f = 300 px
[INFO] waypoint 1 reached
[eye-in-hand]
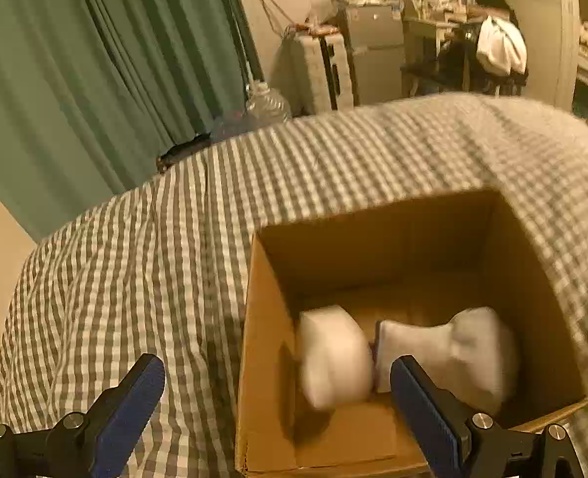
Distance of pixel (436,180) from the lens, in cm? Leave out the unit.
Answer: 34.1
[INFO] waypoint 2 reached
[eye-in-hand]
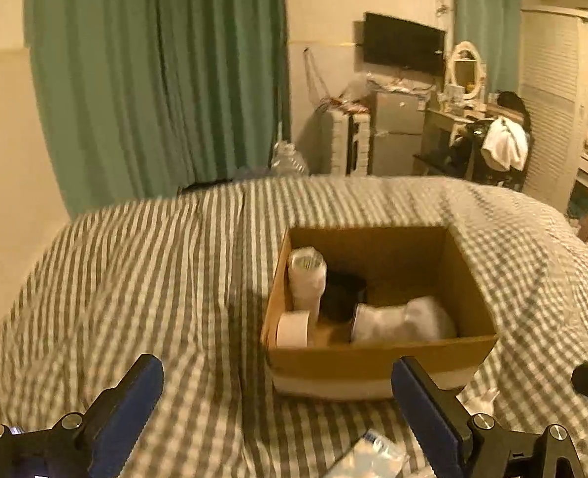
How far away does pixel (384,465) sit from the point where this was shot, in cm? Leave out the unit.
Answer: 19.3
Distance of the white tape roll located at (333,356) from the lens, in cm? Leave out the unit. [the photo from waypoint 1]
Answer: 19.4
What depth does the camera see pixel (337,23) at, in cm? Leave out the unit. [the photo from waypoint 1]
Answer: 158.3
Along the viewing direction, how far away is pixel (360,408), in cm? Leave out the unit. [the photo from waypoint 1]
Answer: 20.6
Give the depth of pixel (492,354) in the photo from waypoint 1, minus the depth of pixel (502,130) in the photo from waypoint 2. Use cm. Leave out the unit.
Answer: -101.1
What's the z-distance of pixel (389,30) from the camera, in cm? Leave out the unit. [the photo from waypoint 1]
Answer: 156.2
